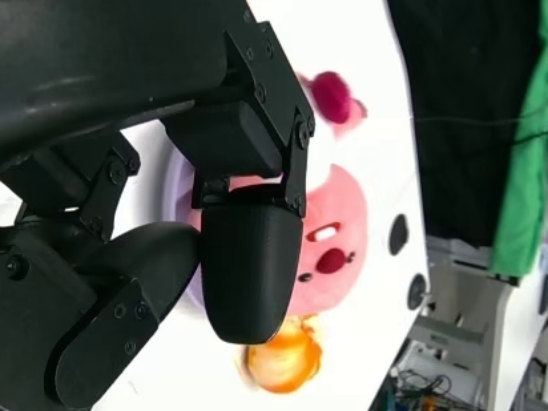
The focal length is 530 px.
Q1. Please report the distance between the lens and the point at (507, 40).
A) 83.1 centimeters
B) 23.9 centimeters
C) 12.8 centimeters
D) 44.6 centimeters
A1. A

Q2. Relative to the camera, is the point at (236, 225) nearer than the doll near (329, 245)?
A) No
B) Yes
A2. B

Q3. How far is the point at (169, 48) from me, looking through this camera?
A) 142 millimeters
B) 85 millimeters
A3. B

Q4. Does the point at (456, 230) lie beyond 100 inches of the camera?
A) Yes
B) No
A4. B

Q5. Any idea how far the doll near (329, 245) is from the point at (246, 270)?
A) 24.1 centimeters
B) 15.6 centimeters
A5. A

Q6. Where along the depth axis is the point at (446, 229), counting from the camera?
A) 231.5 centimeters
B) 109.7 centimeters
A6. B

